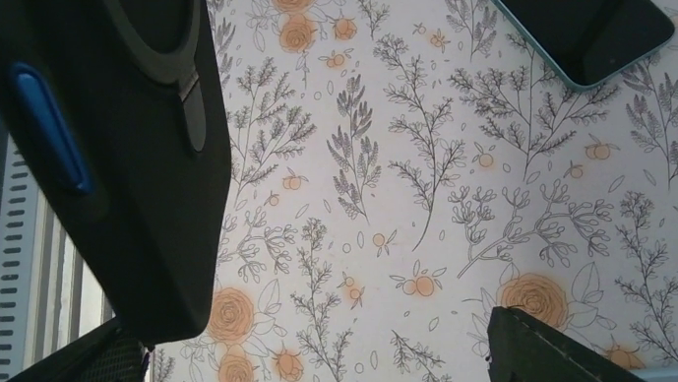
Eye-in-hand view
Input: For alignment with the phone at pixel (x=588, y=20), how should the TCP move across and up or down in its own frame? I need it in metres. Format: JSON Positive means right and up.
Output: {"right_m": 0.174, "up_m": 0.053}
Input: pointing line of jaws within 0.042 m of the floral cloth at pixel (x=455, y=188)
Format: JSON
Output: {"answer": false}
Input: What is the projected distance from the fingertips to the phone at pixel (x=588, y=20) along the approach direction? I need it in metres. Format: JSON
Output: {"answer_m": 0.228}
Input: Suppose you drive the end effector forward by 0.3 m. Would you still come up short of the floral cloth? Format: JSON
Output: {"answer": false}
